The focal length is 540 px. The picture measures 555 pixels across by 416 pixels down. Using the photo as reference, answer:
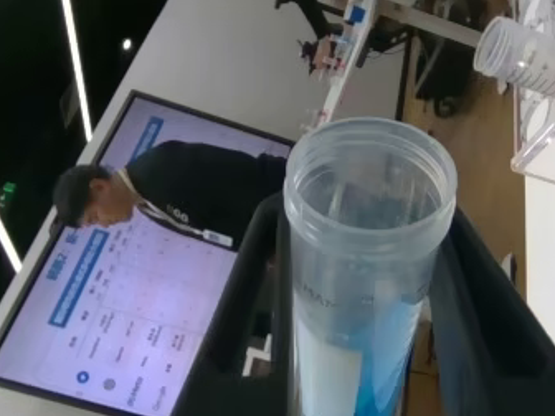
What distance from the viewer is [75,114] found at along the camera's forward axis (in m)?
5.24

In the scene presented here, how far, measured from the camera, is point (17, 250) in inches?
192.07

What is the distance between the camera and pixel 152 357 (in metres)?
2.70

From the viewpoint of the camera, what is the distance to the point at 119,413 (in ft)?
8.36

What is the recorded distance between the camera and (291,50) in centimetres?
425.4

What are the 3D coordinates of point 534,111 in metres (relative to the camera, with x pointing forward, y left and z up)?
(0.469, -0.232, 0.087)

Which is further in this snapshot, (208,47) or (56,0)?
(56,0)

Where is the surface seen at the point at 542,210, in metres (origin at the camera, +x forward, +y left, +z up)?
(0.408, -0.210, -0.002)

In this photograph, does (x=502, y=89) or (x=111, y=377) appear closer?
(x=502, y=89)

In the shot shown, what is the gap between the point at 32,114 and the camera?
4.72m

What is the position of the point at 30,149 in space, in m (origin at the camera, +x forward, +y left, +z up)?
(4.786, 2.130, 0.504)

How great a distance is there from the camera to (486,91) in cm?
261.6

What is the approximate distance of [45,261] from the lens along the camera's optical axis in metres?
2.84

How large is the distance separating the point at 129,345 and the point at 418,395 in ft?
4.72

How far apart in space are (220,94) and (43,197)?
2.20m

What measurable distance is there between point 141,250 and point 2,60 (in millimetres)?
2359

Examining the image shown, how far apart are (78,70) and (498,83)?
155.67 inches

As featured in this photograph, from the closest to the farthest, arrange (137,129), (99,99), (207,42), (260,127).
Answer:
(137,129) → (260,127) → (207,42) → (99,99)

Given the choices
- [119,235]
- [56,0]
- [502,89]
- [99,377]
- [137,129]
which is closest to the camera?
[502,89]

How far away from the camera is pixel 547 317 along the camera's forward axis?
362mm

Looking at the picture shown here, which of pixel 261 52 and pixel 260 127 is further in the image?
pixel 261 52

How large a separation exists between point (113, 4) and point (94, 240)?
326.1cm

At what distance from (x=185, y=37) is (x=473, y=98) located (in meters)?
2.31
